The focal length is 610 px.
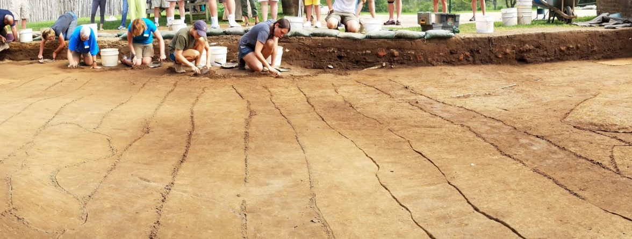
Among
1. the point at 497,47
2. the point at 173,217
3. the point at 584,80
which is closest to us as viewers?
the point at 173,217

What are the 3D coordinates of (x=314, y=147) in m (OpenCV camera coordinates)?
(-0.01, 0.24, 5.10)

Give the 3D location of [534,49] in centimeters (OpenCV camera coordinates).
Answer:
(337, -108, 944)

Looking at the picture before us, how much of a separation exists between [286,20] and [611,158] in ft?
15.1

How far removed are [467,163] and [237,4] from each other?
8.06 meters

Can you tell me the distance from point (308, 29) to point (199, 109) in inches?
144

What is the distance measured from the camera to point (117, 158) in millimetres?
4824

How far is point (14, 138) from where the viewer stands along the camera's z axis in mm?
5070

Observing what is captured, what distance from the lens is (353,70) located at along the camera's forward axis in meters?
9.52

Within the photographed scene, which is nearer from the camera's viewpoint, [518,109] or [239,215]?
[239,215]

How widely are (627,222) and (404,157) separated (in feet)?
5.71

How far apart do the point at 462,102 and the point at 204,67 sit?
392 cm

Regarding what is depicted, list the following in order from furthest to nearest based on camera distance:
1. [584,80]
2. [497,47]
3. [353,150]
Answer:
[497,47] > [584,80] > [353,150]

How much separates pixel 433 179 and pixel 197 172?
1725 millimetres

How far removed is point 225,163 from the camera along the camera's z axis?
4.75m

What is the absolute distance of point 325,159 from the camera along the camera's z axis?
4.79 m

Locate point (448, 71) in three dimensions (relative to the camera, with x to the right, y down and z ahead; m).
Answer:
(1.90, -0.69, 8.80)

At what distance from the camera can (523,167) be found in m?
4.48

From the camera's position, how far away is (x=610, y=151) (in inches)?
185

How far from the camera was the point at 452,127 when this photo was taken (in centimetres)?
564

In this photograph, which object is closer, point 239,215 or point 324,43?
point 239,215

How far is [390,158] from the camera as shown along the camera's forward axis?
4.83 metres

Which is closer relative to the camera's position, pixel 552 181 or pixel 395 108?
pixel 552 181
